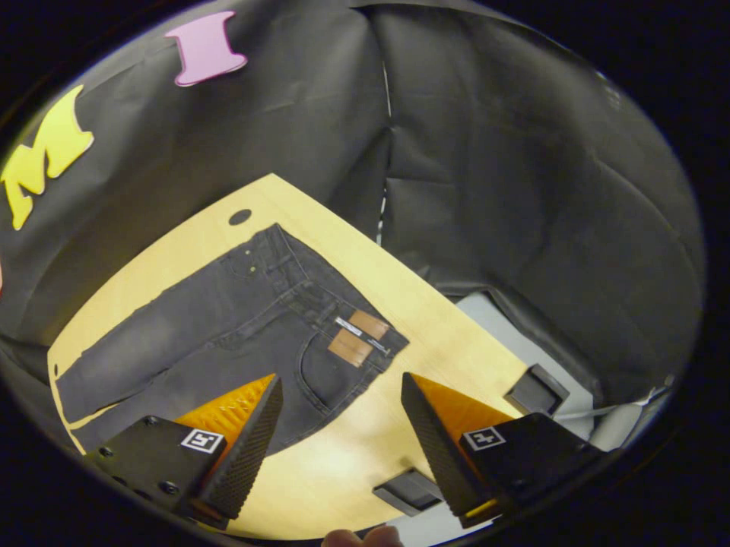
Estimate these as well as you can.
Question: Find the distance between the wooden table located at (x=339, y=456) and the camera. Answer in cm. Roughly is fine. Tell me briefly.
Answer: I'd estimate 17 centimeters.

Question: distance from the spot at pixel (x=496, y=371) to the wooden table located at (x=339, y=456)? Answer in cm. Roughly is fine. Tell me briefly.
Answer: Roughly 19 centimeters.

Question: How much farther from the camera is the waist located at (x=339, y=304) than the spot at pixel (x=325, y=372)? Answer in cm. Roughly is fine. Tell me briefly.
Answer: The waist located at (x=339, y=304) is 5 centimeters farther back.

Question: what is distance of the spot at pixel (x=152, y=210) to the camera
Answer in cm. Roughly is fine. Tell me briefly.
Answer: Estimated at 41 centimeters.

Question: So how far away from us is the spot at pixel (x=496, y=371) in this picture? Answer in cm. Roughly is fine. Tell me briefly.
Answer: That's 22 centimeters.

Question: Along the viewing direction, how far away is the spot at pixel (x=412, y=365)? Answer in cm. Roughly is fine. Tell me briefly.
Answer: Its depth is about 24 centimeters.

